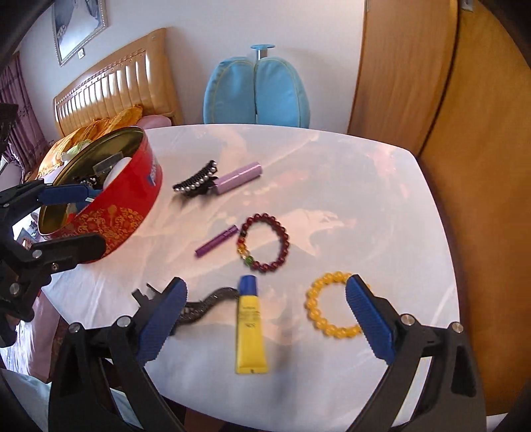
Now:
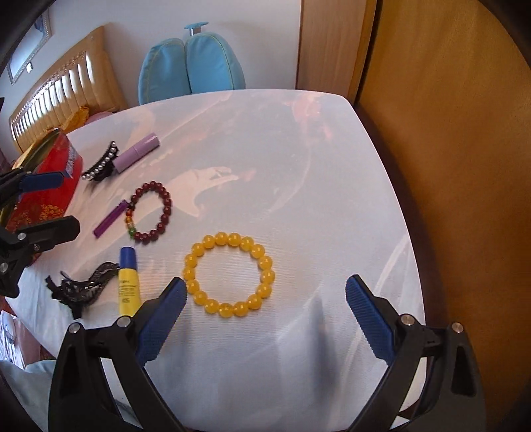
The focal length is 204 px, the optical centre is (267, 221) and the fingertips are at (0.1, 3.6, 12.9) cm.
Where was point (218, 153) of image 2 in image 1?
[323, 197]
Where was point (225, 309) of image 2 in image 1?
[343, 332]
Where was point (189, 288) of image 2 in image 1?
[313, 315]
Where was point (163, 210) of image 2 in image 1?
[281, 244]
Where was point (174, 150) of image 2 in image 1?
[277, 184]
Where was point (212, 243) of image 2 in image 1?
[331, 280]
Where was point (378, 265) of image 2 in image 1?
[435, 304]
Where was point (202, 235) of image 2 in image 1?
[323, 272]
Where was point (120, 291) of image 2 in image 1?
[242, 316]
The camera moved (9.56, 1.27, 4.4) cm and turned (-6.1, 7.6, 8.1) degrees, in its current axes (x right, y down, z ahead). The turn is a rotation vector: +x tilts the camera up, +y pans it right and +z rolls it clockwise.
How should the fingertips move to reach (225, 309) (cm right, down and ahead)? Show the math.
Match in image 1: (343, 332)
Lens distortion: too large to triangulate
Depth ≈ 14.4 cm
Right of the camera ≈ -3.2 cm
Down from the camera ≈ 6.8 cm
Offset = (right, down, depth) - fingertips = (-3.2, 6.8, 14.4) - (0.1, 3.6, 12.9) = (-3.3, 3.2, 1.5) cm
Is that point where the fingertips would close? no
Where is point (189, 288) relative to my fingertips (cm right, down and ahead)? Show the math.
Match in image 1: (313, 315)
Lens distortion: too large to triangulate
Depth ≈ 15.1 cm
Right of the camera ≈ -6.4 cm
Down from the camera ≈ 5.5 cm
Offset = (right, down, depth) - fingertips = (-6.4, 5.5, 15.1) - (0.1, 3.6, 12.9) = (-6.5, 1.9, 2.2) cm
Is that point where the fingertips would close? no
